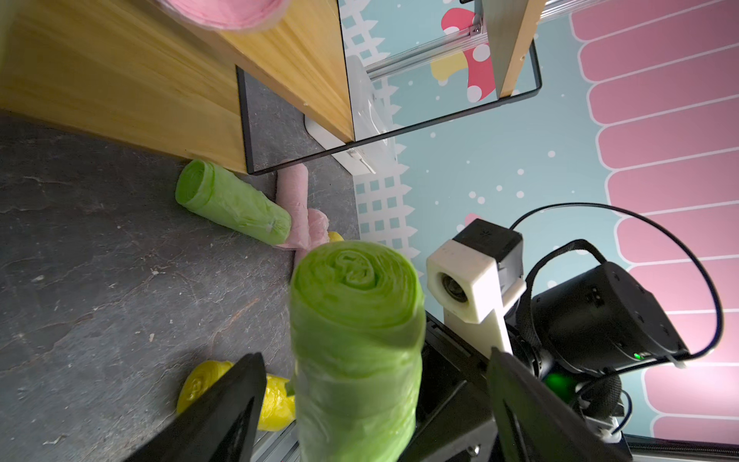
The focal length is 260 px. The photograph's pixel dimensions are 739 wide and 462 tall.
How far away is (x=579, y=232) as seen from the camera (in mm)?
621

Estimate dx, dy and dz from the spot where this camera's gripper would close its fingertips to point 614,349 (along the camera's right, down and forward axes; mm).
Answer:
(151, 23, 65)

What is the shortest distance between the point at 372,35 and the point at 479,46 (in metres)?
0.304

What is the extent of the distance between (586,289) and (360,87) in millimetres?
488

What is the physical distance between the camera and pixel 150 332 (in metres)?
0.232

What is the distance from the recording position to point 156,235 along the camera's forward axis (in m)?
0.248

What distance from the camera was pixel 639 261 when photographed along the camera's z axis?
0.580m

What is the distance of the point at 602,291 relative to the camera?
0.168 metres

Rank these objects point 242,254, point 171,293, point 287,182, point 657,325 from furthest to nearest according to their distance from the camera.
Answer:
point 287,182, point 242,254, point 171,293, point 657,325

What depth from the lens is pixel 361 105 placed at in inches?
20.27

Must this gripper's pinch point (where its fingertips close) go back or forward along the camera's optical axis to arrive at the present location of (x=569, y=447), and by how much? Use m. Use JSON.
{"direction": "back", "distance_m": 0.038}

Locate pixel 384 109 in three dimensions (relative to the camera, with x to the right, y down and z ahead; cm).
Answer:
(3.1, -28.5, 68.6)

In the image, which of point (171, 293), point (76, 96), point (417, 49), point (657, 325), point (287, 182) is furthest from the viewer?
point (417, 49)

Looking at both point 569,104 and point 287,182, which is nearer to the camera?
point 287,182

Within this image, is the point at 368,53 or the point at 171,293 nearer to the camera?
the point at 171,293

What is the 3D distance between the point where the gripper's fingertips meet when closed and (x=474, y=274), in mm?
62

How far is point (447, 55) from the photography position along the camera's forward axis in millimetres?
756

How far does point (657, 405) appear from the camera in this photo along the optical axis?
0.563 m

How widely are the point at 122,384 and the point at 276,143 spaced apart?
1.136ft

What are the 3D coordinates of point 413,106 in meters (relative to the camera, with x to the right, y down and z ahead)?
(0.123, -0.335, 0.783)

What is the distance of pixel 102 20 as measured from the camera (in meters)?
0.225

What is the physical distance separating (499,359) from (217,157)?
13.72 inches

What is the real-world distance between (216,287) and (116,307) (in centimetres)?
9.1

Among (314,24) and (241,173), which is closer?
(314,24)

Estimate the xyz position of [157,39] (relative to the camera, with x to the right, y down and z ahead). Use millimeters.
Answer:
(-224, -180, 268)

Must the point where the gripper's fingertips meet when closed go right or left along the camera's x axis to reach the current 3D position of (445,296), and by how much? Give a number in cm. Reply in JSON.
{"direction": "right", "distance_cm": 4.0}

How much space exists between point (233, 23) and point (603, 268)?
10.18 inches
